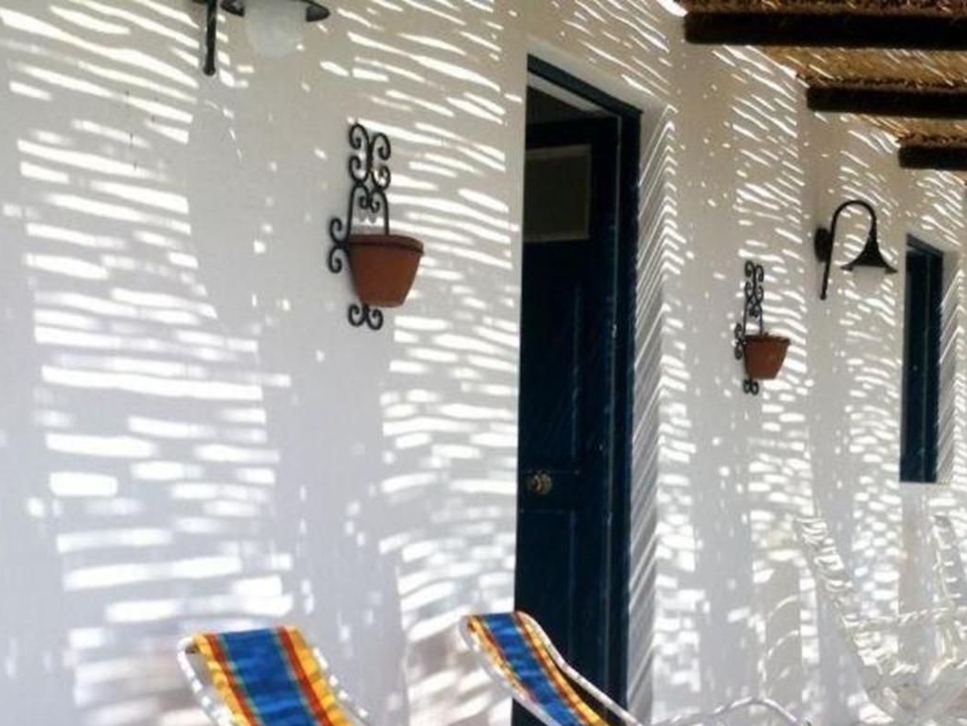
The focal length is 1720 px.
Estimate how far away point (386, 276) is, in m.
4.461
